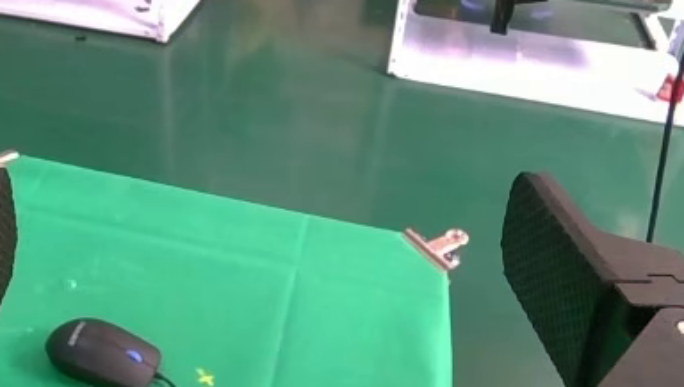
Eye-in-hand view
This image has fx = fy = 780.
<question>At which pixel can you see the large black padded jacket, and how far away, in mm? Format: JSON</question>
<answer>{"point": null, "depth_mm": null}</answer>
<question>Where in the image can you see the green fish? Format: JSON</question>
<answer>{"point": null}</answer>
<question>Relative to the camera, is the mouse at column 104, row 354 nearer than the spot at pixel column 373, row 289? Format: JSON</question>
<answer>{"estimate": true}</answer>
